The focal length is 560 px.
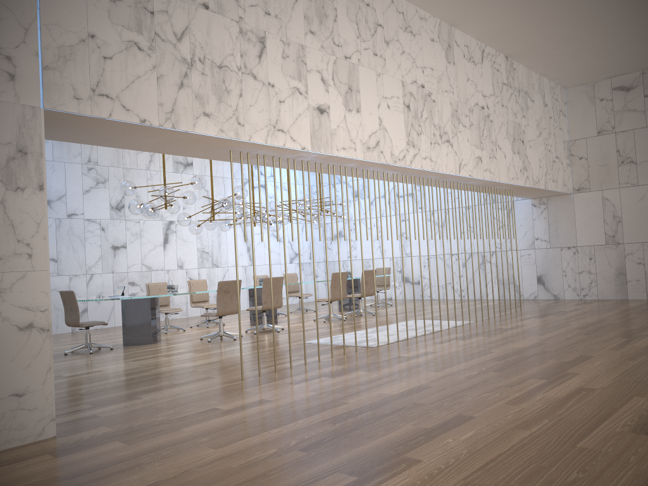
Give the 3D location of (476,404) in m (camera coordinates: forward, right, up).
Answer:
(4.44, 1.21, -1.28)

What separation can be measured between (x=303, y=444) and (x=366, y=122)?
4.75m

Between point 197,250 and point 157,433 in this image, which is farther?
point 197,250

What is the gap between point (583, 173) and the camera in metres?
13.1

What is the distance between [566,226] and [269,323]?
7.39 m

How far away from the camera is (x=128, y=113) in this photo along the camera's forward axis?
4.84 metres

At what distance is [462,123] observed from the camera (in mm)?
9378

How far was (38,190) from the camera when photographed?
425 centimetres

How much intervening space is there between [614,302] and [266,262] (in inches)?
362

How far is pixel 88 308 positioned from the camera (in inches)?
495

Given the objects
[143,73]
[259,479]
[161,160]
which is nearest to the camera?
[259,479]

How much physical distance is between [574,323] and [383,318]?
371 cm

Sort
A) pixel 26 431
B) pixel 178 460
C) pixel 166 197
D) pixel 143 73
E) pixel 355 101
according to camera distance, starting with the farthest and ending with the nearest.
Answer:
1. pixel 166 197
2. pixel 355 101
3. pixel 143 73
4. pixel 26 431
5. pixel 178 460

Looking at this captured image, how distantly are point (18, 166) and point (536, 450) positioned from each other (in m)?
4.05

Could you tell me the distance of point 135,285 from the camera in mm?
13461

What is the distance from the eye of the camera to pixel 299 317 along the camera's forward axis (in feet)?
41.9

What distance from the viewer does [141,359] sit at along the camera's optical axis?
25.5 feet

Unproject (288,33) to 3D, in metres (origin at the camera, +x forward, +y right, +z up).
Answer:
(6.40, -0.40, 2.39)

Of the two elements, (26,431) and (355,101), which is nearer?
(26,431)

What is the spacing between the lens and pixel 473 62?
386 inches

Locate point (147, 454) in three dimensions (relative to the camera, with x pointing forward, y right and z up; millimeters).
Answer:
(3672, -1153, -1385)

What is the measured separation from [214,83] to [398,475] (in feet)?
13.4
